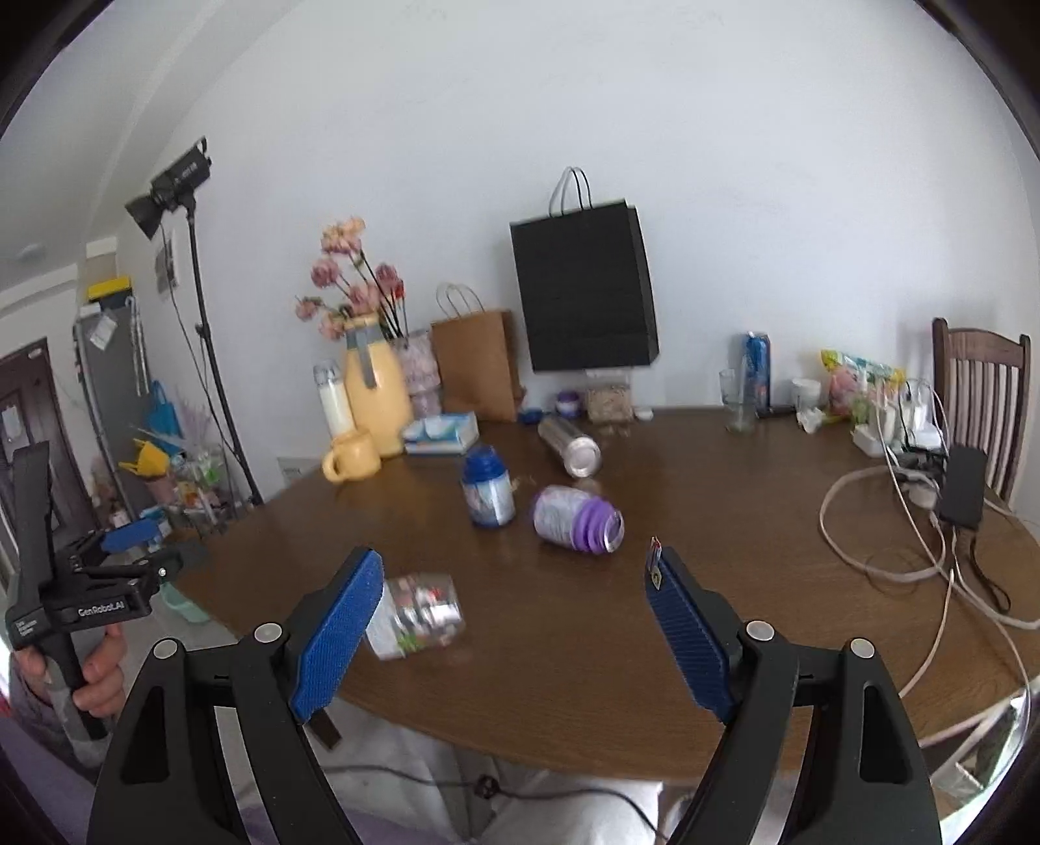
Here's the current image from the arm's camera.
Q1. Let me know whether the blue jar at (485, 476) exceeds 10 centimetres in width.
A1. nope

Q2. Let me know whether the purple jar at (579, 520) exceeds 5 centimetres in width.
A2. yep

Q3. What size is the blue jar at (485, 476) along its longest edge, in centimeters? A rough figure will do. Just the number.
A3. 11

